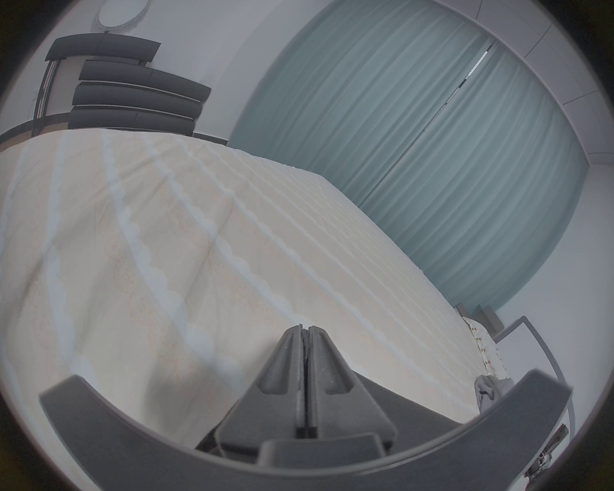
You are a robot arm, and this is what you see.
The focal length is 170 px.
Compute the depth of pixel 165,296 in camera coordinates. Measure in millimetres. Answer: about 94 millimetres
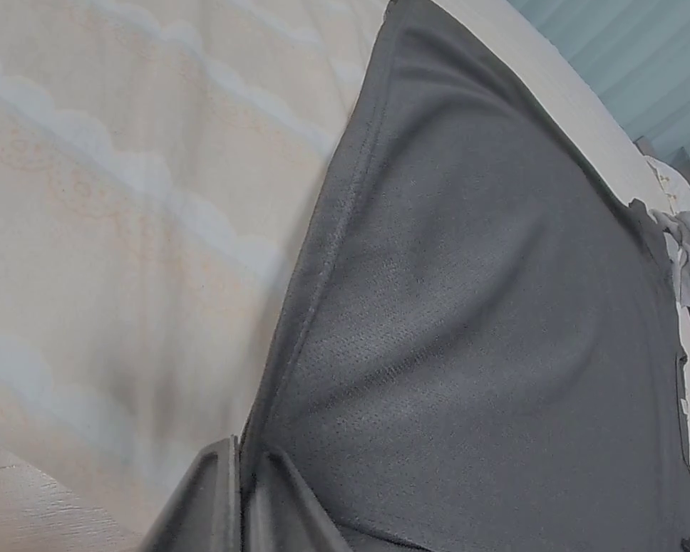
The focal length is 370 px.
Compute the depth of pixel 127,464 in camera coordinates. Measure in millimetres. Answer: about 89 millimetres
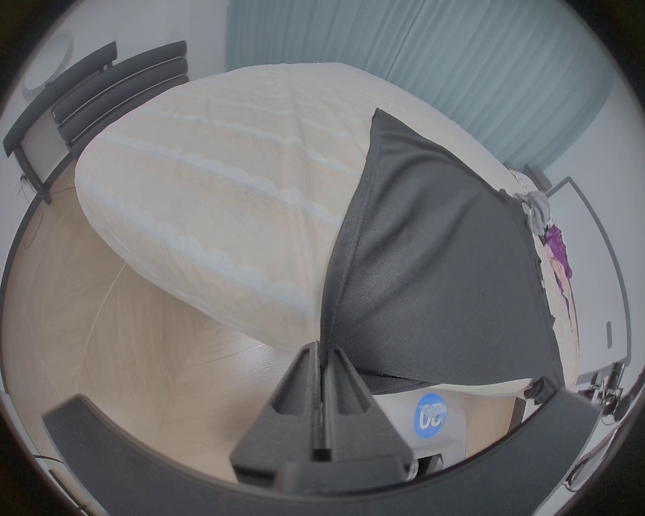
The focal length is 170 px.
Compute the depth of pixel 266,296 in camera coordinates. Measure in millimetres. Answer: about 120 millimetres
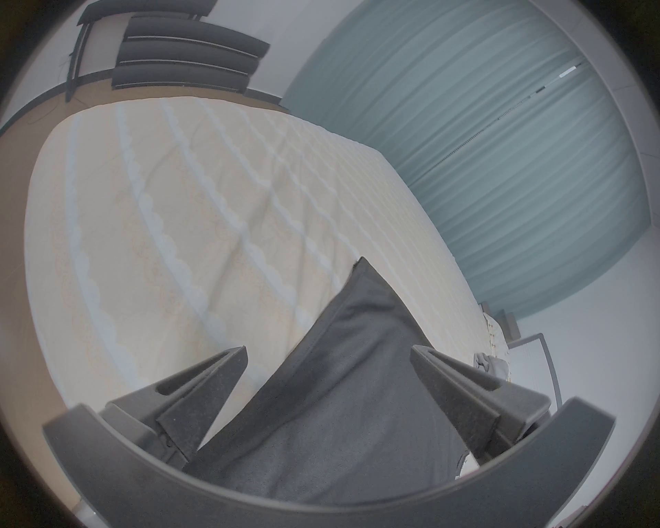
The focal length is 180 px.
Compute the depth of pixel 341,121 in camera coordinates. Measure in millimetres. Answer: about 1357 millimetres
